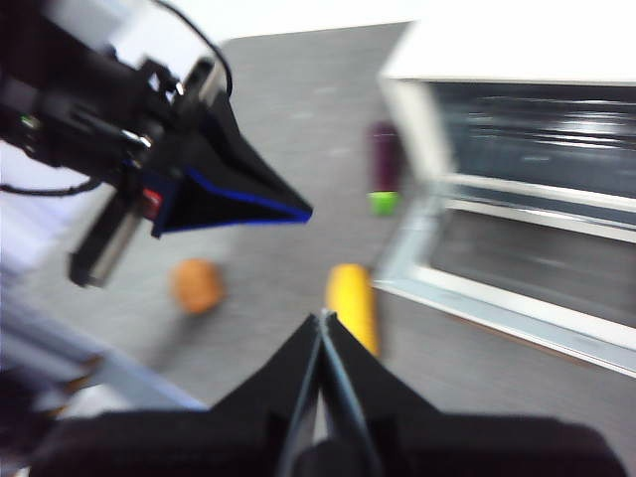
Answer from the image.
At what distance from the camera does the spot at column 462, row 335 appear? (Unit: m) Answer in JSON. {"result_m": 0.472}
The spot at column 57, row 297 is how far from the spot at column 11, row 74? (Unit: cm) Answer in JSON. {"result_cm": 66.6}
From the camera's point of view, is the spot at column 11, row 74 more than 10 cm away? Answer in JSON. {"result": true}
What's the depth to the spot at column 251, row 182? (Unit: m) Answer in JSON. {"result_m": 0.262}
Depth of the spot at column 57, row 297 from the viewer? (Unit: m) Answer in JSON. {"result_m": 0.776}
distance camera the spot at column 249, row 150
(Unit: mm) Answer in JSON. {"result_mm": 271}
